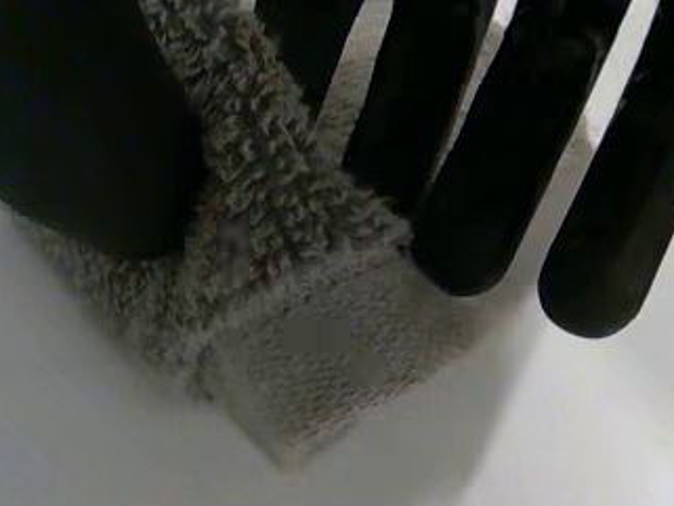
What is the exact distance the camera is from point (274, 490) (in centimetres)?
12.8

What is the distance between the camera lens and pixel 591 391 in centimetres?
18.7

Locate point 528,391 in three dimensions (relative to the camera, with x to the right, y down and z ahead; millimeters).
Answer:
(41, 30, 176)

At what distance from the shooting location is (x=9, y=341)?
0.121m

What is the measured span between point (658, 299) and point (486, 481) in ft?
0.338

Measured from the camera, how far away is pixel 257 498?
12.6 cm

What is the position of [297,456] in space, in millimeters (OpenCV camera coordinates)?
(-7, 33, 133)

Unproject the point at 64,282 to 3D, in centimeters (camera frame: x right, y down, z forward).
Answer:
(-4.3, 0.5, 13.1)

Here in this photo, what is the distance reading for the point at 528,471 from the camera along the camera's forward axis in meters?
0.161

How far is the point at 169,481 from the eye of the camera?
0.120 m

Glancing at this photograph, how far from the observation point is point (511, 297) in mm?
193

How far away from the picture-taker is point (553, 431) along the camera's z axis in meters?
0.172

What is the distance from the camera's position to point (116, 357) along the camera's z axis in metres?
0.128
